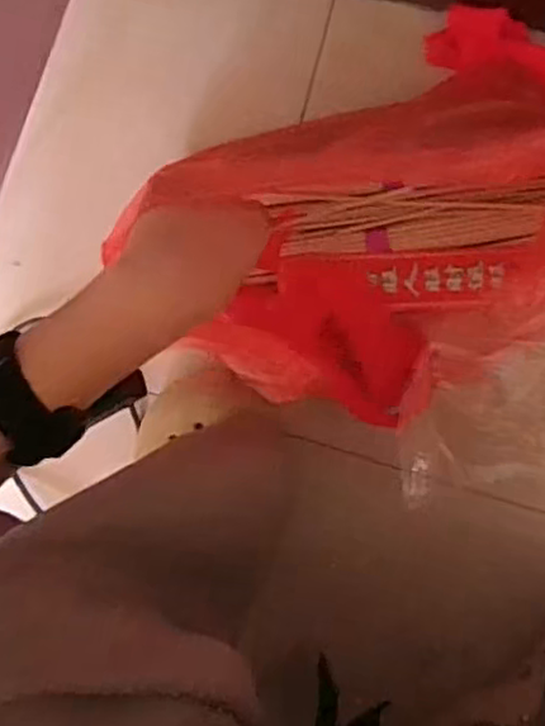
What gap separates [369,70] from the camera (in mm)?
545

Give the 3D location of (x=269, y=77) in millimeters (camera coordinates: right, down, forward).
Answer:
(-3, -224, 558)

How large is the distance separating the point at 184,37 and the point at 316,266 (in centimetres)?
21.4

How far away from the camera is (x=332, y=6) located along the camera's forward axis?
536mm

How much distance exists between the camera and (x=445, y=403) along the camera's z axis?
0.514 meters

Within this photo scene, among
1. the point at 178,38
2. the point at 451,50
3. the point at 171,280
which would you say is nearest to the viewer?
the point at 171,280

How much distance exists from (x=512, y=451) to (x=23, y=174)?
42.0 cm

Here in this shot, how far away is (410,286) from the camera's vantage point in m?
0.525

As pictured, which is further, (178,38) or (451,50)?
(178,38)

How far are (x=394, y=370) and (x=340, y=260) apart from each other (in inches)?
3.44

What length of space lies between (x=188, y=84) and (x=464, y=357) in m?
0.300

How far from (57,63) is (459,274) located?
34.8 cm

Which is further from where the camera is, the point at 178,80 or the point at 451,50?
the point at 178,80

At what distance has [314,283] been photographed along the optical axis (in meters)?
0.529

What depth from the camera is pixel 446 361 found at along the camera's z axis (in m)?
0.514

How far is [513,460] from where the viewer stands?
505 mm

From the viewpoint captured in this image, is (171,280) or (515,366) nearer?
(171,280)

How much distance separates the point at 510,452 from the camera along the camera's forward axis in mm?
505

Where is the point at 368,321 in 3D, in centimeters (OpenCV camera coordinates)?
(6.9, -3.1, 52.8)

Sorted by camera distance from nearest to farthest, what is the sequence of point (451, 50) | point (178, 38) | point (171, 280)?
point (171, 280) → point (451, 50) → point (178, 38)

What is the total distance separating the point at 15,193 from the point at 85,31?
0.137 m

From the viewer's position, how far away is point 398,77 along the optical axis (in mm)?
546

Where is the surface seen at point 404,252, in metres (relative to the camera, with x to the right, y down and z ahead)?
(0.096, -0.080, 0.524)
